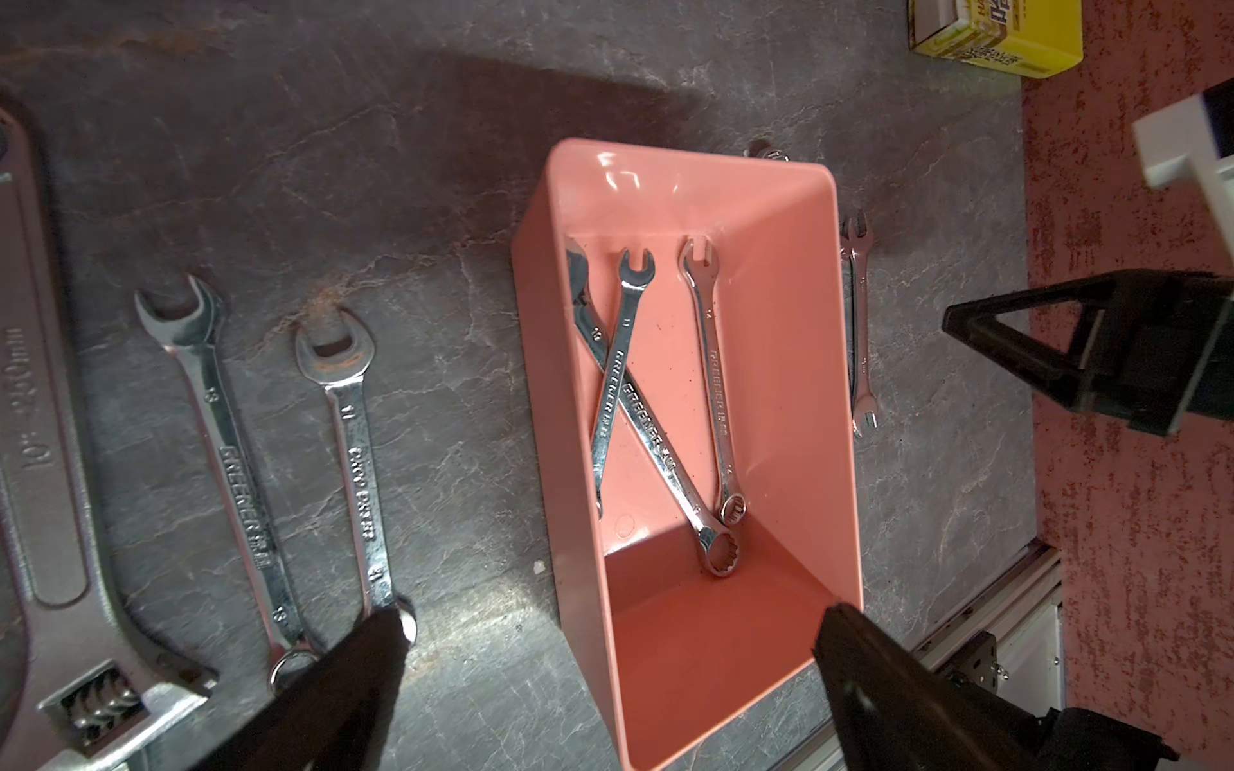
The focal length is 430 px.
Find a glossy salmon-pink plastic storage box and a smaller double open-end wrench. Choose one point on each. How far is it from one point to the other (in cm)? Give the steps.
Glossy salmon-pink plastic storage box: pixel (688, 640), depth ≈ 24.6 cm
Smaller double open-end wrench: pixel (700, 271), depth ≈ 27.7 cm
Offset across the image ≈ 20.4 cm
Depth offset = 27.7 - 24.6 = 3.1 cm
Straight-line distance = sqrt(offset across the image^2 + depth offset^2) = sqrt(20.4^2 + 3.1^2) = 20.6 cm
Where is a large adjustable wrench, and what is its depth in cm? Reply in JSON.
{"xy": [109, 689], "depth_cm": 15.2}
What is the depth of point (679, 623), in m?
0.259
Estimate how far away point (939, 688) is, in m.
0.069
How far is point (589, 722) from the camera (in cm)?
25.6
